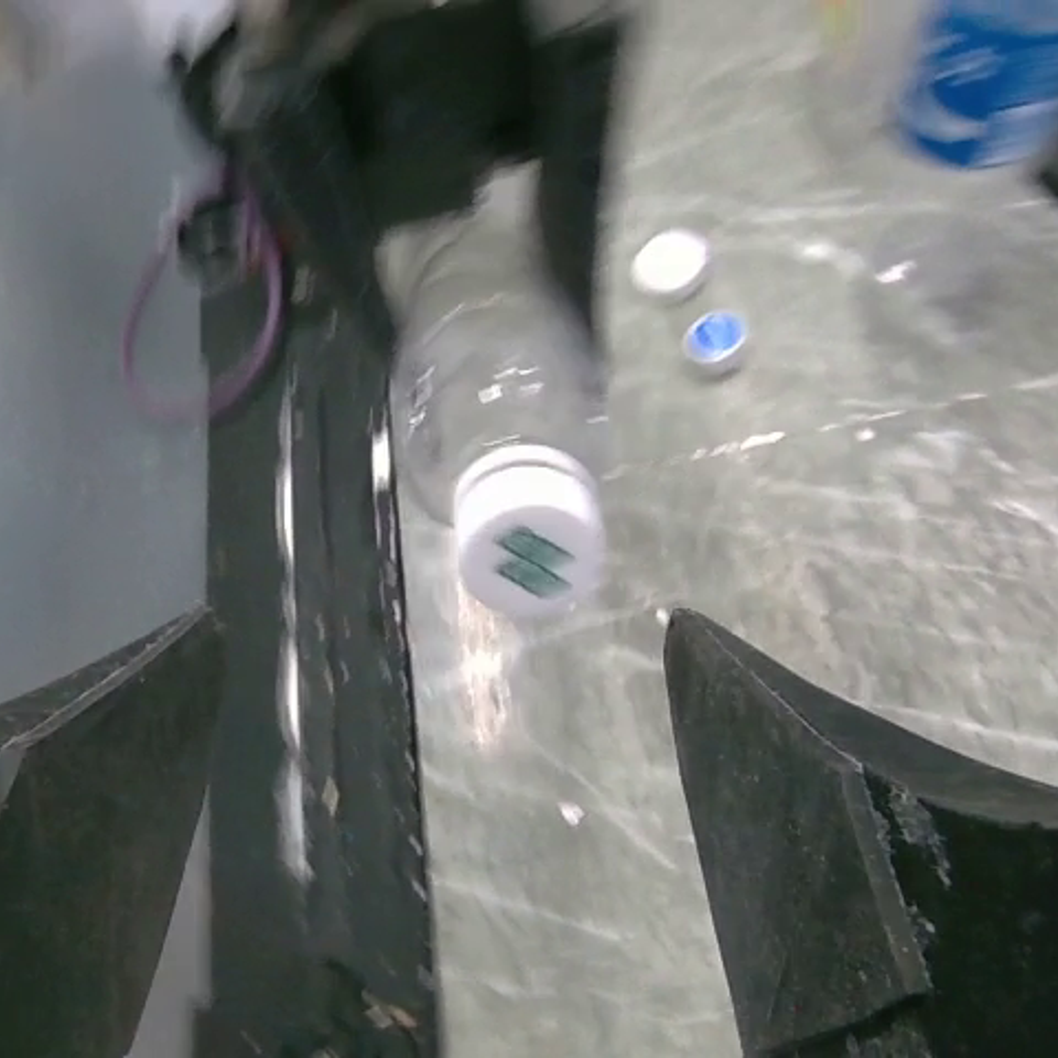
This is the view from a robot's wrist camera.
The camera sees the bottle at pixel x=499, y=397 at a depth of 8 inches.
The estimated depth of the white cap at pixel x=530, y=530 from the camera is 7 inches.
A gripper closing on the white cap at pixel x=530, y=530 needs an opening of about 1 inch.
